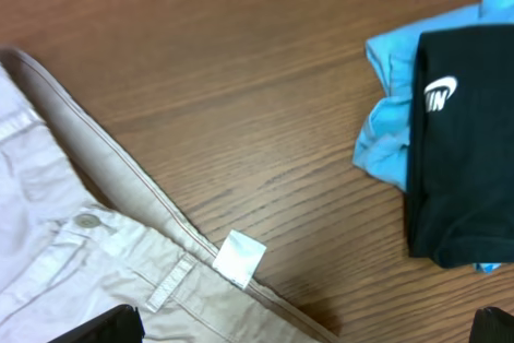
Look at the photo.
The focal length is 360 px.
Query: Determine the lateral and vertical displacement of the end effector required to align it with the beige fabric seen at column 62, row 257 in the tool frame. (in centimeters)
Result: left by 21.6 centimeters and down by 10.8 centimeters
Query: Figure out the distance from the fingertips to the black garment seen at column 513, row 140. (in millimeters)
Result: 247 millimeters
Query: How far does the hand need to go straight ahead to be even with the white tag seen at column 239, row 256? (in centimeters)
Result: 19.7 centimeters
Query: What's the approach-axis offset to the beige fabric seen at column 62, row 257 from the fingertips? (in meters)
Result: 0.186 meters
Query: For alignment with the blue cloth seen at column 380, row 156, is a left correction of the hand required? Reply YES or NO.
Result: NO
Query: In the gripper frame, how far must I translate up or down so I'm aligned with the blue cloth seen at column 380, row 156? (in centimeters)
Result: down by 2.8 centimeters
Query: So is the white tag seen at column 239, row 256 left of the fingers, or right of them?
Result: left
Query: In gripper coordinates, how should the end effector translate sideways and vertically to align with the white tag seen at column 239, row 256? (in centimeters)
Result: left by 6.1 centimeters and down by 11.3 centimeters
